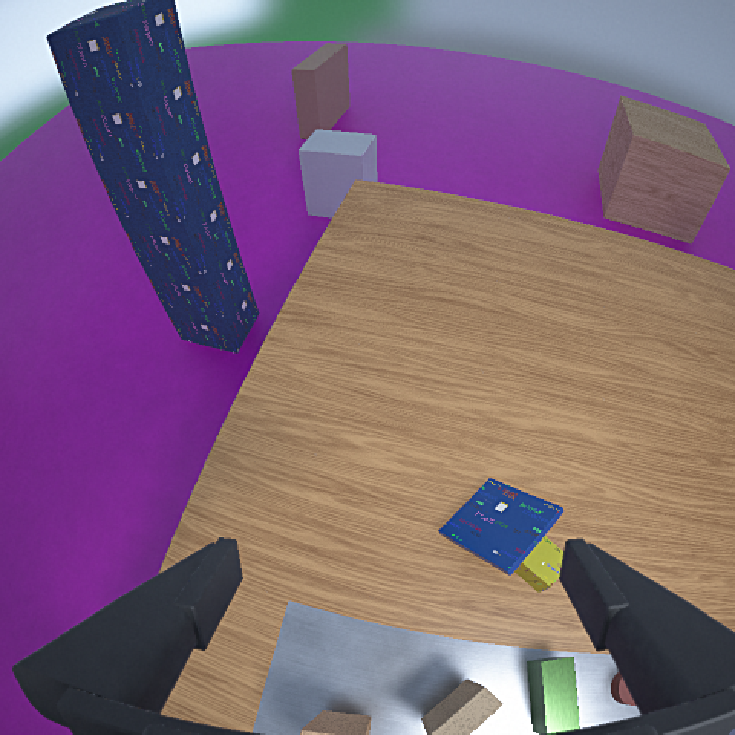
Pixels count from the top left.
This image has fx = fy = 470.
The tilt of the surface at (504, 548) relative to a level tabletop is 38 deg.
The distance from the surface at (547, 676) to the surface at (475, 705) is 99 mm.
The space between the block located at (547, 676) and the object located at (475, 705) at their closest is 52 mm.
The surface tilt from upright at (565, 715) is 90 deg.
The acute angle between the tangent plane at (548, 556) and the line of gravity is 90 deg.
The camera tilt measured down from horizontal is 56 deg.
